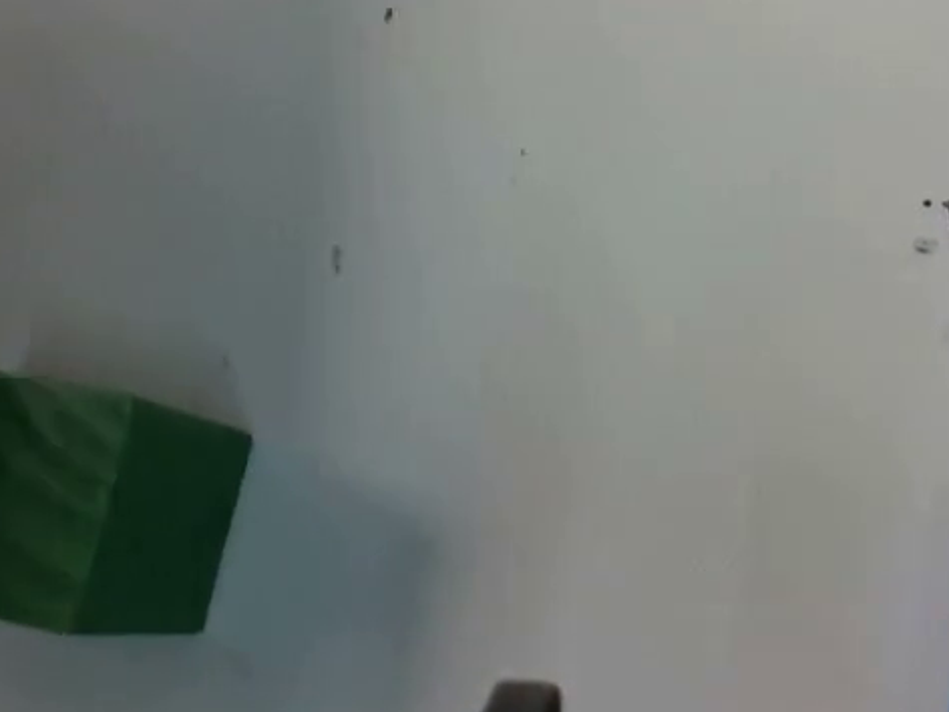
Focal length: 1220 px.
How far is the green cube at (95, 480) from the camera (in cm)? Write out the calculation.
Actual size ≈ 4.8 cm
Edges: (68, 632), (111, 393)
Size in pixels = √((111 − 68)² + (632 − 393)²) = 243 px
Depth = focal length × actual size / size in pixels = 1220 × 4.8 / 243 = 24.1 cm
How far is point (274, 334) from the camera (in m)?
0.30
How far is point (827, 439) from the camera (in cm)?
27.7
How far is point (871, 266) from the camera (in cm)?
28.3
